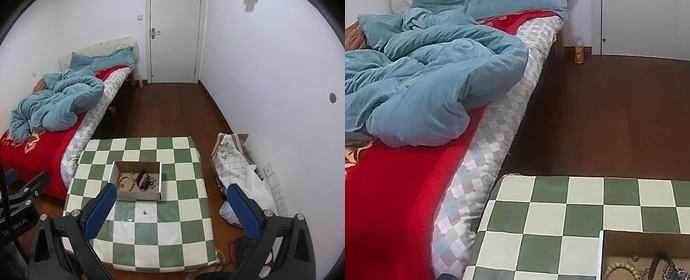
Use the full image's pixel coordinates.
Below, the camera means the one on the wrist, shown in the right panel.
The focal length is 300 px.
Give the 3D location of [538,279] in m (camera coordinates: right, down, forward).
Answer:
(0.030, 0.236, 0.460)

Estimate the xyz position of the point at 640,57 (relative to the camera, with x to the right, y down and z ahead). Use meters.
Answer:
(1.003, -0.745, 2.297)

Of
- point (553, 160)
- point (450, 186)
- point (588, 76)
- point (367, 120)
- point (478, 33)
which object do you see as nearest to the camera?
point (450, 186)

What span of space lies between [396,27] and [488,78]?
1010mm

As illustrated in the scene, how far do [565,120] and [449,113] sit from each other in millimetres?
1048

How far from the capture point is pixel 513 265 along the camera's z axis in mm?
490

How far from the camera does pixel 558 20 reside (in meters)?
1.784

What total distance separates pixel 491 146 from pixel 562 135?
81.2cm

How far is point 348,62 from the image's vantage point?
0.957 m

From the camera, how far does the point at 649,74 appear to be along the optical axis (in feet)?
6.649

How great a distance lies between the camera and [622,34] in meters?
2.214

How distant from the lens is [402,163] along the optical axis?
69.8cm

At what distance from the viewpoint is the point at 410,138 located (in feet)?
2.296

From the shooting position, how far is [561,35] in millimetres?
2317

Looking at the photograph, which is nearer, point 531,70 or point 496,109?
point 496,109

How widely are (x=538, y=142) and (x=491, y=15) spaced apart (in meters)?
1.039

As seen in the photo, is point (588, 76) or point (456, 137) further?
point (588, 76)
